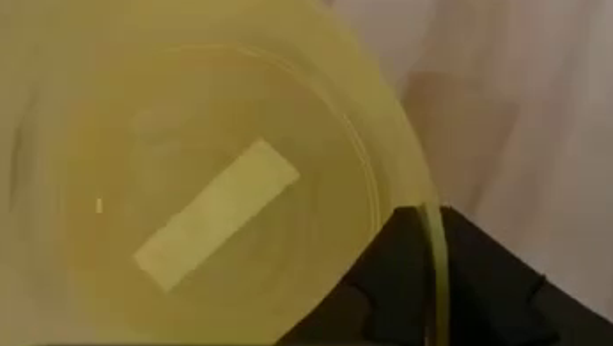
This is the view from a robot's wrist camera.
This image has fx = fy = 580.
Seen from the camera, of point x=151, y=45 and point x=465, y=265 the further one is point x=151, y=45.
Measured point to point, point x=91, y=330 and the yellow bowl at x=114, y=224 are 2.7 centimeters apart.
Measured from the camera, the yellow bowl at x=114, y=224 is 14.5 centimeters away.
The estimated depth of point x=91, y=330 from the camera is 14.9 centimeters.
